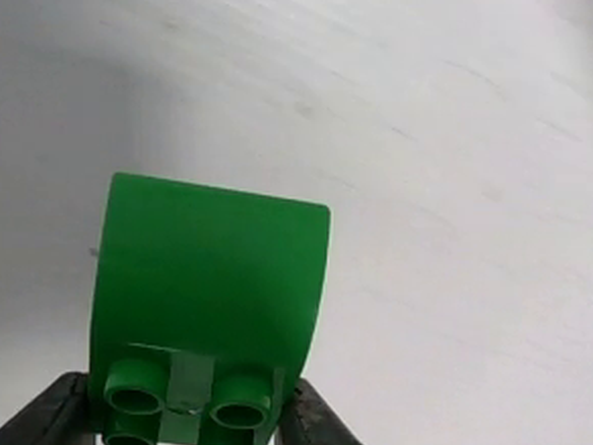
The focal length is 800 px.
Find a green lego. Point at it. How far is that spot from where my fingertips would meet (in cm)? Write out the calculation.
Where the fingertips would meet: at (185, 394), depth ≈ 14.9 cm
Green lego: at (210, 285), depth ≈ 11.0 cm
Forward = object depth - fingertip depth = 11.0 - 14.9 = -3.9 cm
Right of the fingertips ≈ 0.5 cm
Down from the fingertips ≈ -1.9 cm
Straight-line distance = √(forward² + right² + down²) = √((-3.9)² + 0.5² + (-1.9)²) = 4.4 cm
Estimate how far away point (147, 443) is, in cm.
12.3
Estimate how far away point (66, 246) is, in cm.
19.2
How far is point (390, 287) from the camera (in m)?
0.212
